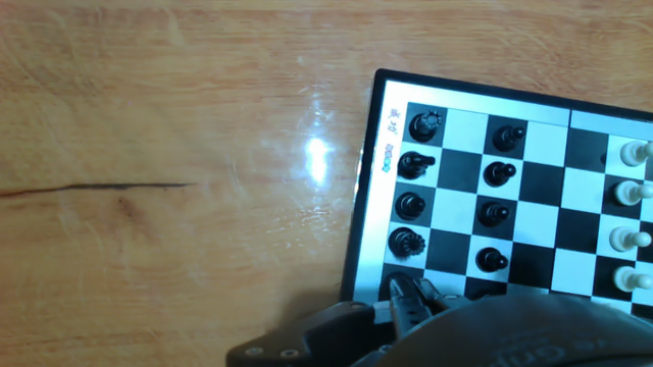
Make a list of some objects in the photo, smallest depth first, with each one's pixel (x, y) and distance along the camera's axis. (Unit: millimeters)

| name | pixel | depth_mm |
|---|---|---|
| black chess piece | [408, 206] | 240 |
| black chess piece | [413, 165] | 241 |
| black chess piece | [423, 126] | 242 |
| black chess piece | [403, 243] | 244 |
| white chess piece | [625, 278] | 246 |
| black chess piece | [488, 259] | 247 |
| black chess piece | [497, 173] | 247 |
| black chess piece | [491, 214] | 247 |
| white chess piece | [622, 239] | 248 |
| black chess piece | [507, 138] | 249 |
| white chess piece | [628, 193] | 251 |
| chessboard | [475, 192] | 253 |

